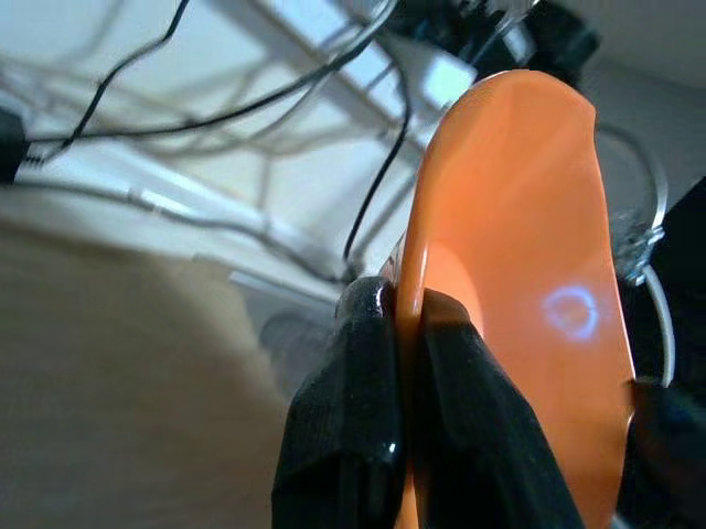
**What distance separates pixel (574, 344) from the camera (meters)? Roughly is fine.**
0.21

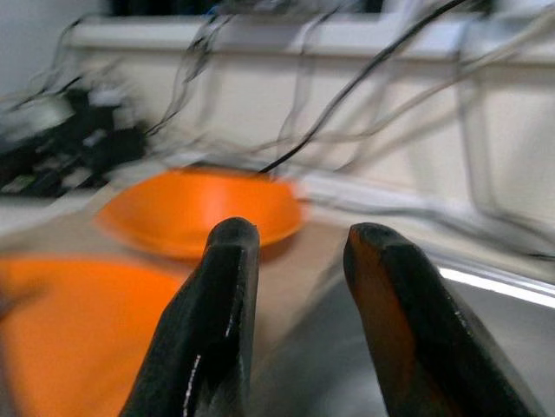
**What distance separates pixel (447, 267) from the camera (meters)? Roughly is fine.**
0.35

